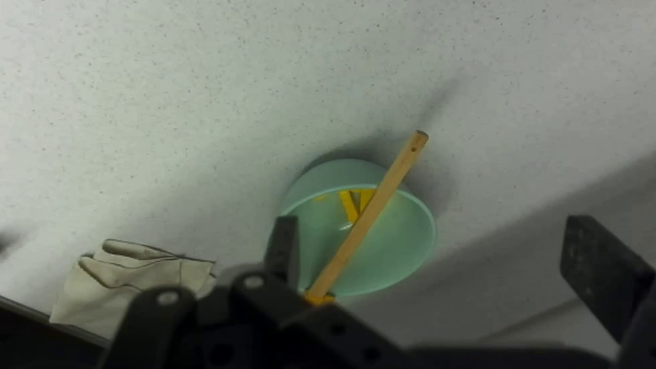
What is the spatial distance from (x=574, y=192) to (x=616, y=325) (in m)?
0.509

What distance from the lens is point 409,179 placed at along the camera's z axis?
1.809 feet

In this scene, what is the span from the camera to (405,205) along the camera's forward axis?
1.694ft

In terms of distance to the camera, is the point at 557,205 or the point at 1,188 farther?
the point at 557,205

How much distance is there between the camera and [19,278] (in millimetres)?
608

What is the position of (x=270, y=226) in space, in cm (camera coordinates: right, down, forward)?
(-6.8, 4.9, 58.6)

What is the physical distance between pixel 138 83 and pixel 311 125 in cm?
16.3

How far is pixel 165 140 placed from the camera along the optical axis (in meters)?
0.482

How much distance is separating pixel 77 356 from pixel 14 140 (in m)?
0.365

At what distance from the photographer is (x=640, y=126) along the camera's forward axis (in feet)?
1.730

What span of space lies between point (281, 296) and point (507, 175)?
1.640ft

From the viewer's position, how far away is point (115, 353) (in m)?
0.093

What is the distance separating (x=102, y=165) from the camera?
497 mm

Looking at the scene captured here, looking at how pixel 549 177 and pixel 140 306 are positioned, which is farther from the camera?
pixel 549 177

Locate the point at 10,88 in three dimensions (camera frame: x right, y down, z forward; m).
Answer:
(-0.276, -0.083, 0.428)

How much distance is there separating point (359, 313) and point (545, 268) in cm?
27.2

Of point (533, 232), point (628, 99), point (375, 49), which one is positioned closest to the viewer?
point (375, 49)

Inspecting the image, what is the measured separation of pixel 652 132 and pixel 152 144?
0.532m

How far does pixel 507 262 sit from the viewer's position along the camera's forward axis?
0.684 meters

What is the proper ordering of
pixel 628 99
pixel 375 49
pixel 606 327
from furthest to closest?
pixel 628 99, pixel 375 49, pixel 606 327

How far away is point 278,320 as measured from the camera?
9.9cm

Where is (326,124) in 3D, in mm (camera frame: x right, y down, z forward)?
(-2, -59, 486)

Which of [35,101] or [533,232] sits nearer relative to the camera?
[35,101]
